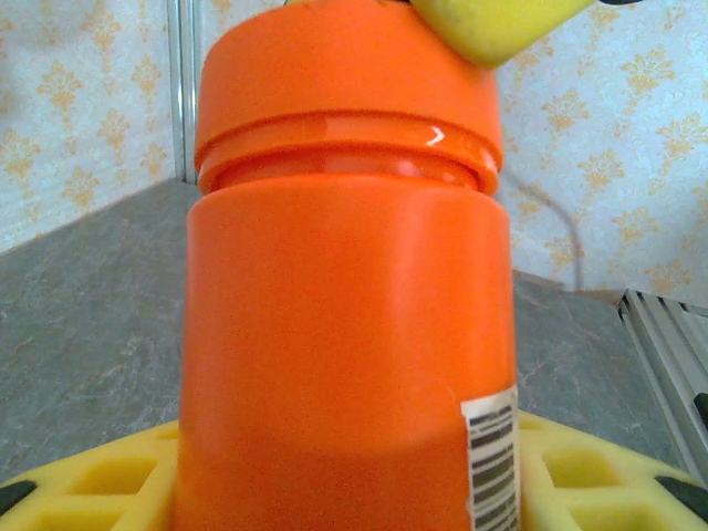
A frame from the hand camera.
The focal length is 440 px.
[INFO] lens-to-surface at 618,144 distance: 56 cm
[INFO] the surface at 618,165 distance from viewpoint: 57 cm
[INFO] further back: the surface at 531,313 or the surface at 456,43: the surface at 531,313
[INFO] farther from camera (the surface at 402,312 vs the surface at 129,419): the surface at 129,419
[INFO] depth at the surface at 696,324: 58 cm
